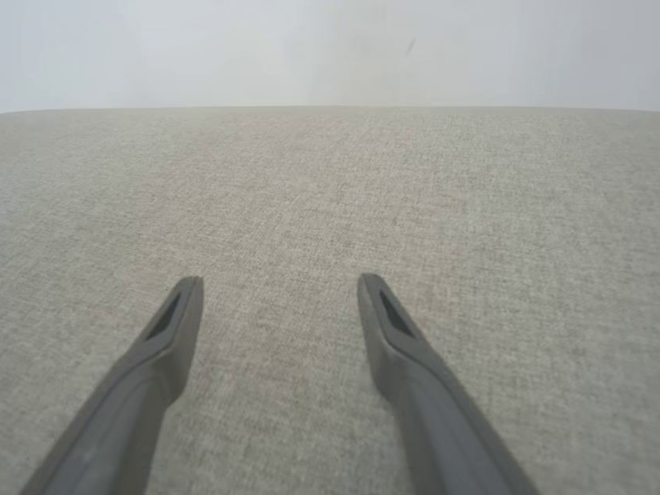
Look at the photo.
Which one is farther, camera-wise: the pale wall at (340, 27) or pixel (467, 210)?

the pale wall at (340, 27)

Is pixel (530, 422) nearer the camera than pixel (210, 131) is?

yes

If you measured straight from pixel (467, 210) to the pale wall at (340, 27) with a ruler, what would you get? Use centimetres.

39.2 centimeters

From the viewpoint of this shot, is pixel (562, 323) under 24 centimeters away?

yes

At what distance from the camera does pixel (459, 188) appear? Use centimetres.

15.9 centimeters

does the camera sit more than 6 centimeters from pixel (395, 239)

yes

